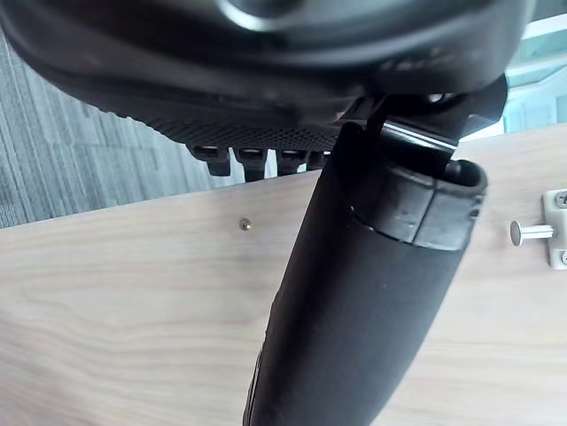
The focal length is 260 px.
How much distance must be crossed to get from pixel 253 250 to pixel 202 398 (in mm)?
123

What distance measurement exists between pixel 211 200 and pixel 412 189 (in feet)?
0.55

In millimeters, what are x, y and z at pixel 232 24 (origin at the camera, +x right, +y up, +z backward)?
(-8, 28, -37)

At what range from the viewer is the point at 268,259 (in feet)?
0.56

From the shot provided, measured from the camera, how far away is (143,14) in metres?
0.04

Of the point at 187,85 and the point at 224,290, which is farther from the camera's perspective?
the point at 224,290

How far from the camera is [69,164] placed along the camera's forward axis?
0.91 metres

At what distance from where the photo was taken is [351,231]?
1.75 inches

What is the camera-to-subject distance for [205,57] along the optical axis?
41 mm

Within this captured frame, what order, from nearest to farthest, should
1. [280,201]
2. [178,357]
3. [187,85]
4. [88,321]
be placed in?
[187,85] < [280,201] < [178,357] < [88,321]

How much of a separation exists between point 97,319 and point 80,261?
5.7 cm

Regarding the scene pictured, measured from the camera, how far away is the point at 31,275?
11.19 inches

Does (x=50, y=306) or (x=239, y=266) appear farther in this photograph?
(x=50, y=306)

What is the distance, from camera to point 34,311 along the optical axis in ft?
0.93

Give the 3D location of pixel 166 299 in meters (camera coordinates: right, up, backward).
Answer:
(-0.100, -0.058, -0.209)

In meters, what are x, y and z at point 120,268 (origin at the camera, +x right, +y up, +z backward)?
(-0.148, -0.036, -0.229)

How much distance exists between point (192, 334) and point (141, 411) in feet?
0.32

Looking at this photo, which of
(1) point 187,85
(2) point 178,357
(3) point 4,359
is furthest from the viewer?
(3) point 4,359

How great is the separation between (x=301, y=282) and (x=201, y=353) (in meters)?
0.18

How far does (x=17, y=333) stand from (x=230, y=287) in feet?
1.02

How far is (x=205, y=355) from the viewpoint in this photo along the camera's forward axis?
196 mm

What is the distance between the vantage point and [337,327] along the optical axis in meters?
0.05

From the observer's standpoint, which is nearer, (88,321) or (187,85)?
(187,85)
